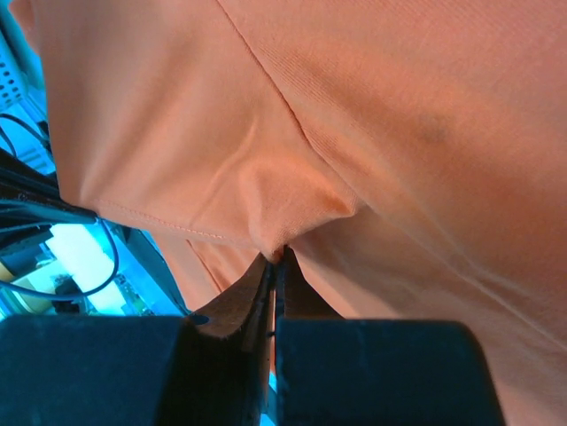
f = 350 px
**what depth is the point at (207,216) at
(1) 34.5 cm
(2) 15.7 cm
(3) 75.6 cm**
(2)

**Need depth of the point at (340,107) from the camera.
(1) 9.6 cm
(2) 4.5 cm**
(1)

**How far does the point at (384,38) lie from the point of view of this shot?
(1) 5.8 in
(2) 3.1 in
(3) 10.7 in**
(2)

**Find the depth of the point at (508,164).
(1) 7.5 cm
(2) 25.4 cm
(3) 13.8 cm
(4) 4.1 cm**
(1)

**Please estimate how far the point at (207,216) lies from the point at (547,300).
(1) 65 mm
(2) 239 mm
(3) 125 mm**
(3)

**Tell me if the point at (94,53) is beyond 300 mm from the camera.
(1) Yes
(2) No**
(2)

